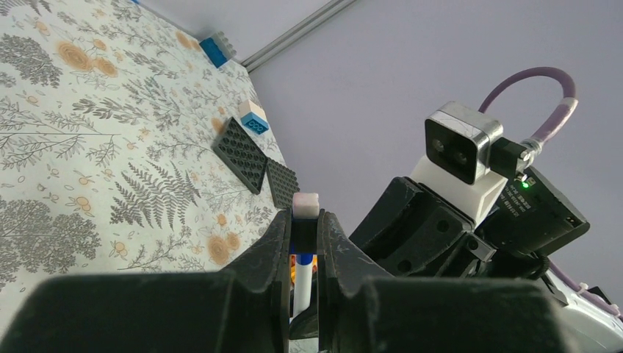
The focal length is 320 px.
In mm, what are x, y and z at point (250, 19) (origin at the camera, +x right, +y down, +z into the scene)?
(-152, -394, 772)

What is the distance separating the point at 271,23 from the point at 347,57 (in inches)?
8.59

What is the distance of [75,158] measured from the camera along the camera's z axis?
0.337 meters

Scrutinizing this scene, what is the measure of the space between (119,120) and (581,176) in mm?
864

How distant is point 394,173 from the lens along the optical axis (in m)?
0.794

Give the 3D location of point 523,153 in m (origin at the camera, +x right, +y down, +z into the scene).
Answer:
(0.120, -0.015, 0.179)

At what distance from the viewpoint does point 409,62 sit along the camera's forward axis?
78.2cm

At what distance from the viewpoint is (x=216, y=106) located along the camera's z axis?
65.3 cm

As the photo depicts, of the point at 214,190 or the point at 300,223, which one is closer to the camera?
the point at 300,223

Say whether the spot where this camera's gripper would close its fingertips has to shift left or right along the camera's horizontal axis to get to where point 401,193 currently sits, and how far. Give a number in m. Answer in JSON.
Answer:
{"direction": "right", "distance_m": 0.062}

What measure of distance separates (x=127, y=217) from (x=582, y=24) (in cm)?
92.0

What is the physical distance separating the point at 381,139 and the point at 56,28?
0.652 metres

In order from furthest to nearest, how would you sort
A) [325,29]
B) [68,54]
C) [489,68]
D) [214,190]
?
1. [325,29]
2. [489,68]
3. [214,190]
4. [68,54]

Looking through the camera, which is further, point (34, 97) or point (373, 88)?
point (373, 88)

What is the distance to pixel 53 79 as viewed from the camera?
355mm

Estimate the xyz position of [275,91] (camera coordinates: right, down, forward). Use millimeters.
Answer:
(-107, -254, 908)

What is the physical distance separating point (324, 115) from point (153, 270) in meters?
0.609

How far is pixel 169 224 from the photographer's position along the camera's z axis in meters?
0.411

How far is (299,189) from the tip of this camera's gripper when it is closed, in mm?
674

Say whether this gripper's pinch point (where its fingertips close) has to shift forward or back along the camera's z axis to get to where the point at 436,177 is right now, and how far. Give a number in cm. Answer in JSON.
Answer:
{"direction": "forward", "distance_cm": 7.2}

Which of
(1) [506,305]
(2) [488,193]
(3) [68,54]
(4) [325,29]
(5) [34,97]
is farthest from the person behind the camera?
(4) [325,29]

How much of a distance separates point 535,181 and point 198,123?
513 millimetres

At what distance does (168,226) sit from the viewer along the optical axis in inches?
16.05

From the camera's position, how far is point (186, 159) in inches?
19.56

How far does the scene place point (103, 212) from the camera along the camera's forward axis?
13.32 inches

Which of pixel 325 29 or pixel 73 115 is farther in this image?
pixel 325 29

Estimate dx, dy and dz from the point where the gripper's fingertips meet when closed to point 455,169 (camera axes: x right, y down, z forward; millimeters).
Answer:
(96, -26, 58)
